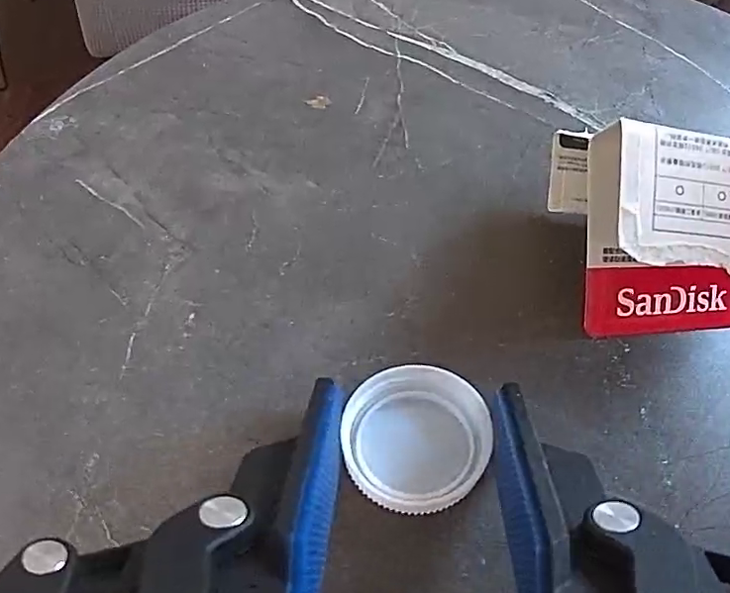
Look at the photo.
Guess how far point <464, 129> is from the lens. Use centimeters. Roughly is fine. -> About 19 centimeters.
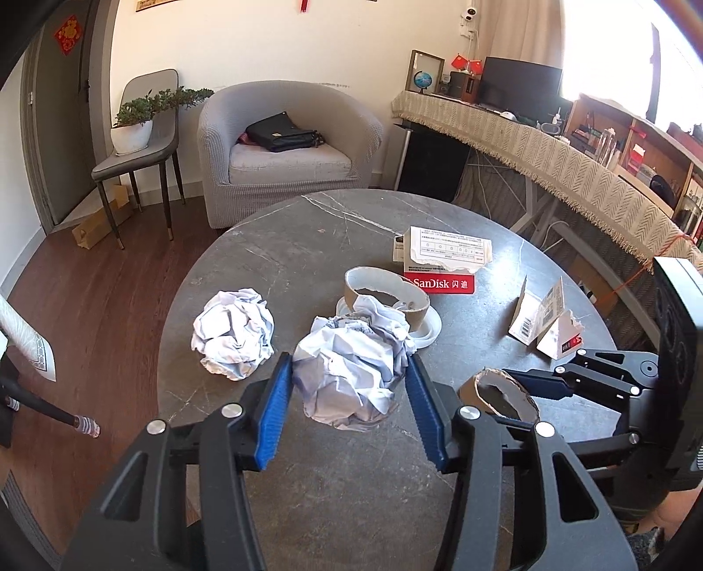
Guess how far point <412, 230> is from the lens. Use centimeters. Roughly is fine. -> About 21 centimeters.
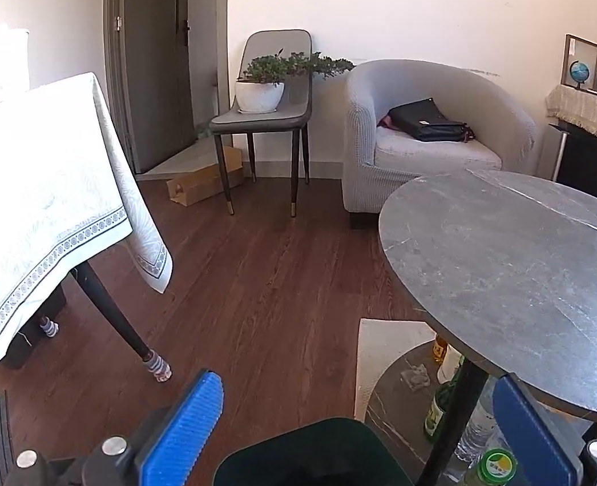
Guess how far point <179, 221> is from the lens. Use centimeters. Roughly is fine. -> About 159 centimeters.
